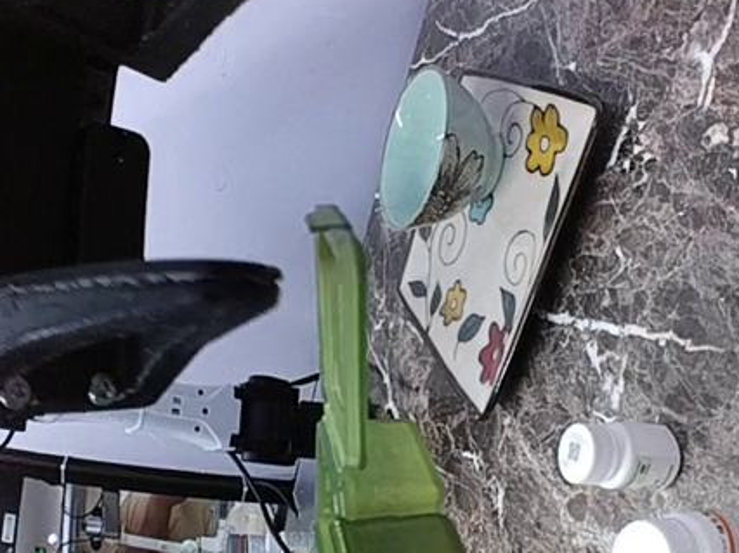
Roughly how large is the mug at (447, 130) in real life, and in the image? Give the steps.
Physical size ≈ 9.6 cm
Edges: (433, 222), (456, 80)
Size in the image = √((456 − 433)² + (222 − 80)²) = 144 px
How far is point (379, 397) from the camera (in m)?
0.607
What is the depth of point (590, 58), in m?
0.336
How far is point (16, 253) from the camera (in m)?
0.114
